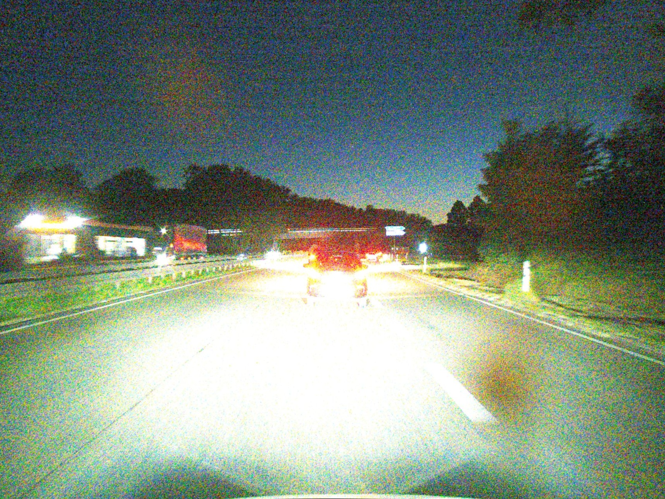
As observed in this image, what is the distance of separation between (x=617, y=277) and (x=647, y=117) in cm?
525

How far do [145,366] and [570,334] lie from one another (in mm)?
7977

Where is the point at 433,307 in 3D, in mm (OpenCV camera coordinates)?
(2793, 1515, 18536)

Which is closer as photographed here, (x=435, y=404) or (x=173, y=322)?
(x=435, y=404)

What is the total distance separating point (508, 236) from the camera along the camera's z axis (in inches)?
1165

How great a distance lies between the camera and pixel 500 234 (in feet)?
96.8

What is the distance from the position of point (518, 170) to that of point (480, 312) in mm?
12807

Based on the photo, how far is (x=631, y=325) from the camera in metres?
12.8

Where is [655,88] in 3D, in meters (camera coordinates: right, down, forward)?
(7.62, -3.62, 15.89)

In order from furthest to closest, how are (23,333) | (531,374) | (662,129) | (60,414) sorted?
(662,129) → (23,333) → (531,374) → (60,414)

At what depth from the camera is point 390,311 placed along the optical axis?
675 inches

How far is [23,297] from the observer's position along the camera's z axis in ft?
47.5

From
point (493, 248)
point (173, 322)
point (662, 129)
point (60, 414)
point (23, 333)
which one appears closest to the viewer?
point (60, 414)

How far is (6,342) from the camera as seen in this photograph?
10672mm

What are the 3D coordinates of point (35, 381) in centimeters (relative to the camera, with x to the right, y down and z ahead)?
(-338, 144, 764)

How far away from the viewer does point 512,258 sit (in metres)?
29.9

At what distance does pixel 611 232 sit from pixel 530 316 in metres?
5.97

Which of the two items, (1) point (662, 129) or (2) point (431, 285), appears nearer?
(1) point (662, 129)

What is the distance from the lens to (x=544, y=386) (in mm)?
7777

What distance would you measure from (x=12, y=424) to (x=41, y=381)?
2002 millimetres

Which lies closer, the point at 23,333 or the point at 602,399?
the point at 602,399

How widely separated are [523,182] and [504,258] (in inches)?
139

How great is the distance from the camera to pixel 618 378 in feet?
27.2
